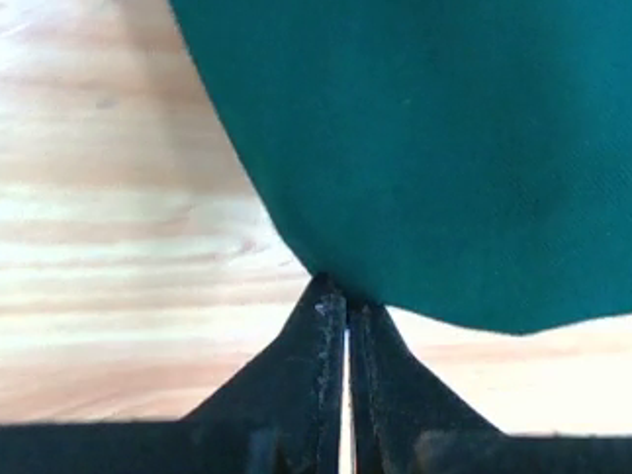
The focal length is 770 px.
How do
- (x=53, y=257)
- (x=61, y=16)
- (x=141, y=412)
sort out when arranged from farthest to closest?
(x=141, y=412), (x=53, y=257), (x=61, y=16)

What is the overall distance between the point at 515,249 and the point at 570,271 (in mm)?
20

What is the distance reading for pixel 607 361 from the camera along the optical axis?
237mm

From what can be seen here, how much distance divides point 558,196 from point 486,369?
0.059 metres

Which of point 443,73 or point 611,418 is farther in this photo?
point 611,418

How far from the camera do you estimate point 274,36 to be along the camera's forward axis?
169 mm

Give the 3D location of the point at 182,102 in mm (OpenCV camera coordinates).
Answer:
(-30, -30, 173)

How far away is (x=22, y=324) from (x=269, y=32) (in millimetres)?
91

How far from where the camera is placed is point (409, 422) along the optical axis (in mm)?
82

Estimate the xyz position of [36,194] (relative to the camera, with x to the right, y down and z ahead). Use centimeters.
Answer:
(-6.3, -1.0, 17.4)

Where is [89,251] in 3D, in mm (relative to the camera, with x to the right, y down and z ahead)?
(-53, 3, 183)

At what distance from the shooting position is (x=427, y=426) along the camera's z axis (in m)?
0.081

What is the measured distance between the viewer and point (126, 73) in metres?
0.168

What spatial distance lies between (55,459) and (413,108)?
6.17 inches

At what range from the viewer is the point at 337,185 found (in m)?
0.183

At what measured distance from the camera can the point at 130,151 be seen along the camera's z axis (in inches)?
6.89

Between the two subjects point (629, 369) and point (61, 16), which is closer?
point (61, 16)

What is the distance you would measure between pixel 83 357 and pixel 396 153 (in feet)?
0.304

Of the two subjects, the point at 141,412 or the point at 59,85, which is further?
the point at 141,412

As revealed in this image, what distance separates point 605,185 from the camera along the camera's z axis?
0.200 m

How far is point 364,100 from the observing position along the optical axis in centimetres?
17.8

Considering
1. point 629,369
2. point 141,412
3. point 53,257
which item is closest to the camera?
point 53,257

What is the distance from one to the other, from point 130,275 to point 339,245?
0.168 feet
